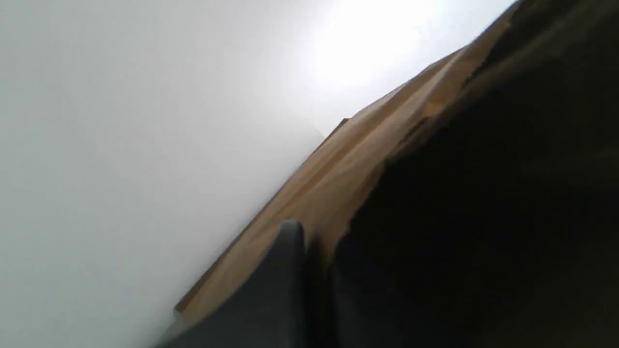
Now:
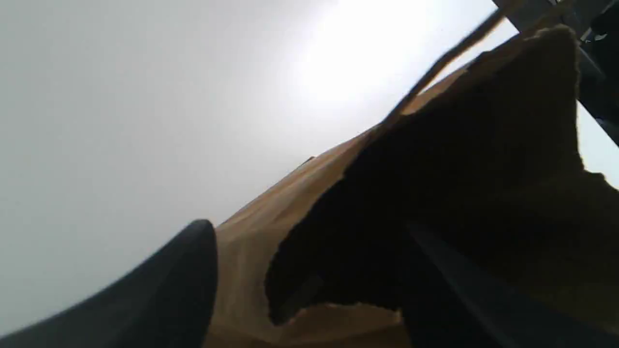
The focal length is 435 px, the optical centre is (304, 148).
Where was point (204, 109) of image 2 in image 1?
[224, 96]
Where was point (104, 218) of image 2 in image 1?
[122, 211]
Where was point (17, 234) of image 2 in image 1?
[31, 227]
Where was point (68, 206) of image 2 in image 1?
[84, 198]
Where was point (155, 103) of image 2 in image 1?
[173, 90]
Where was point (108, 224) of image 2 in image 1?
[125, 218]
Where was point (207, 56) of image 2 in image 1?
[226, 40]
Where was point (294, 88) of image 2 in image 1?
[316, 75]
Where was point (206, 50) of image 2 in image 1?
[225, 34]
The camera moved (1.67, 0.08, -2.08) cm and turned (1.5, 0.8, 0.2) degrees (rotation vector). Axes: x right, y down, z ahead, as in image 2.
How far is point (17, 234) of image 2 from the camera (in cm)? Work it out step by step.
Match in image 1: (31, 227)
Lens distortion: small
With the camera's turn undone = (31, 227) rotated by (-1.5, -0.8, -0.2) degrees = (21, 241)
Shift in y = 241 - 234 = 7 px, too small to triangulate
Depth by eye ≈ 31.7 cm
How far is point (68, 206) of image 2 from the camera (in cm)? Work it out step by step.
Match in image 1: (84, 198)
Lens distortion: small
With the camera's turn undone = (84, 198) rotated by (-1.5, -0.8, -0.2) degrees = (76, 211)
Shift in x = 76 - 68 = 8 px, too small to triangulate
Depth by eye ≈ 33.6 cm
